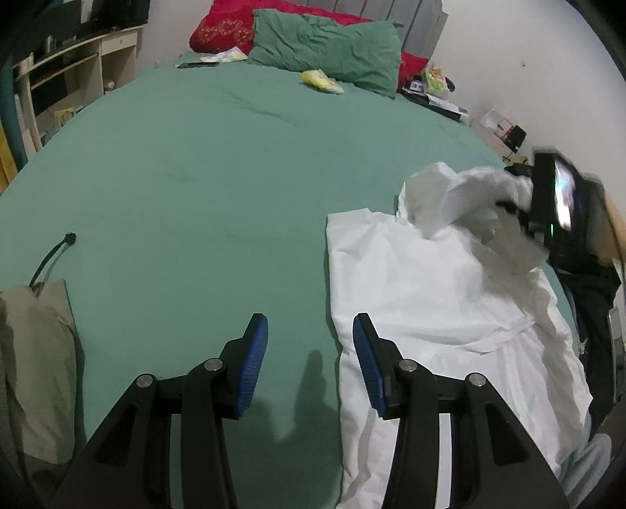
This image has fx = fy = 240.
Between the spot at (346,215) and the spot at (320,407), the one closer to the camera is the spot at (320,407).
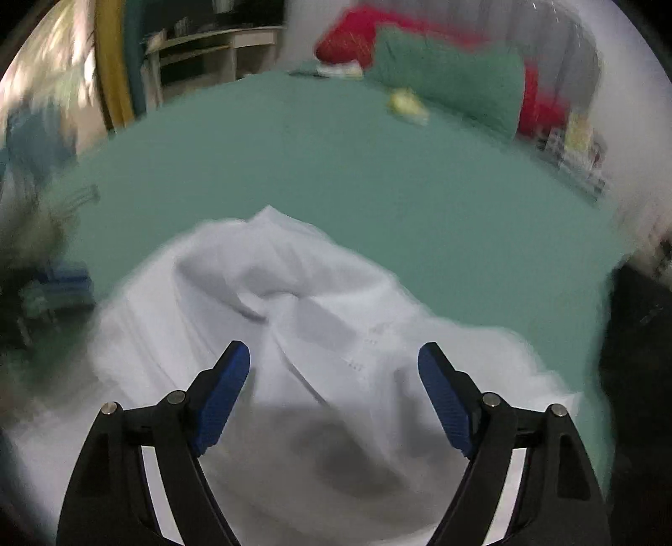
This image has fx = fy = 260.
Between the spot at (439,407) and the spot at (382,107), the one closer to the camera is the spot at (439,407).
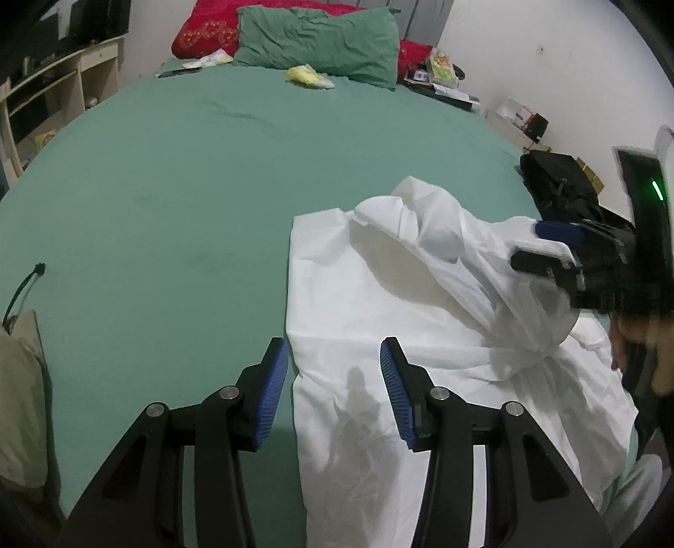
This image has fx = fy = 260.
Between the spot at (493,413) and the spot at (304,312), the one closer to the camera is the spot at (493,413).
